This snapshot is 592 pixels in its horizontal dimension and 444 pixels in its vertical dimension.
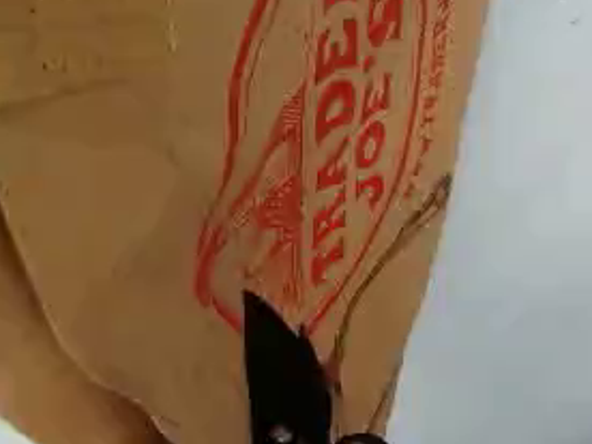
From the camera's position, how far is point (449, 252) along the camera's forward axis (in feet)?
1.36

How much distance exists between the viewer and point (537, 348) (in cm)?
45.2

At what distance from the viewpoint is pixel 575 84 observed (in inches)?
15.01

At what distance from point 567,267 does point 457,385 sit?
0.13 metres

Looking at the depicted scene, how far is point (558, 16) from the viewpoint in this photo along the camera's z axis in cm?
36.4

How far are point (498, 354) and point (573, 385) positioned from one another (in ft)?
0.25

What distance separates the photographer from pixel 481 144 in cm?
38.8

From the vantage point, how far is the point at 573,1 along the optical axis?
1.188 ft

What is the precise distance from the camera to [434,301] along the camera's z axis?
1.406 feet

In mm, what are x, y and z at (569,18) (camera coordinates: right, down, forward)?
(180, -136, 365)

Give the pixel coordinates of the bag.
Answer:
[78,114]

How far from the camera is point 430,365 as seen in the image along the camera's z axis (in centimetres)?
44.9

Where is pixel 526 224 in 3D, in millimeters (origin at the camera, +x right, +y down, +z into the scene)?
(173, 1, 413)
